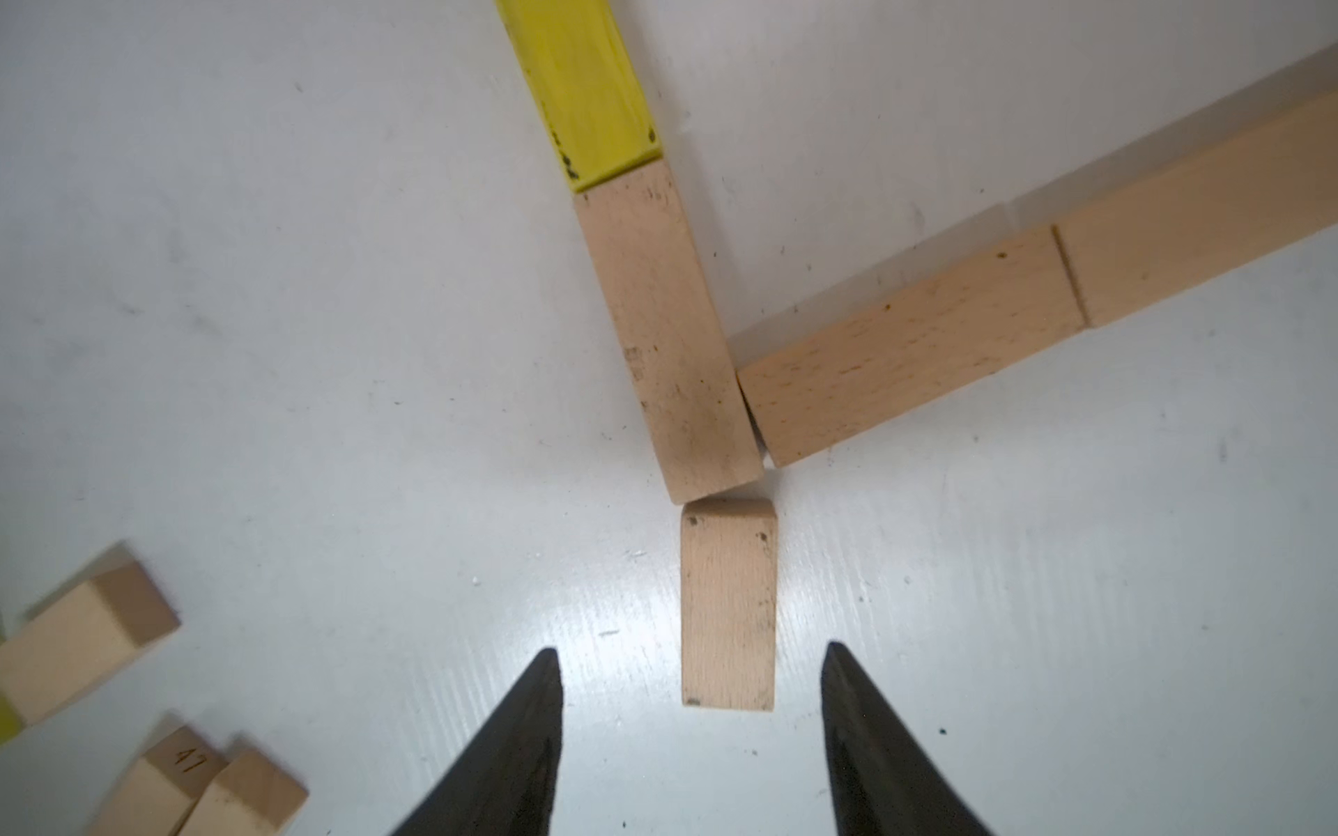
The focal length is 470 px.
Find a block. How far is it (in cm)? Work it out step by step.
Pixel: (727, 544)
Edge pixels: (681, 605), (775, 605)
Span in pixels = 775 − 681 = 94 px
Physical span ≈ 2.9 cm
Distance = focal length × physical span ÷ span in pixels = 470 × 2.9 ÷ 94 = 14.5 cm
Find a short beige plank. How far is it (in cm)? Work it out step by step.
Pixel: (978, 318)
Edge pixels: (756, 419), (1066, 276)
Span in pixels = √((1066 − 756)² + (419 − 276)²) = 341 px
Physical span ≈ 9.0 cm
Distance = focal length × physical span ÷ span in pixels = 470 × 9.0 ÷ 341 = 12.4 cm
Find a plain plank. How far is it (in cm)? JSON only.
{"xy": [160, 791], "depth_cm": 16.5}
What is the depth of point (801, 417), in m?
0.135
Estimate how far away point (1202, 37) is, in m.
0.130
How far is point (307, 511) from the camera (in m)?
0.163
